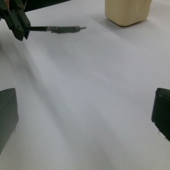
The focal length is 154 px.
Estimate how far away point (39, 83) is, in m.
0.264
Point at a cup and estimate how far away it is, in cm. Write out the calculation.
Location: (127, 11)
Opposite edges: (105, 13), (149, 13)
Size in pixels = 149 - 105 = 44 px
Actual size ≈ 9.8 cm
Depth = focal length × actual size / size in pixels = 154 × 9.8 / 44 = 34.3 cm
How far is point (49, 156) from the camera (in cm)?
17.7
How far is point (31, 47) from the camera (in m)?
0.352
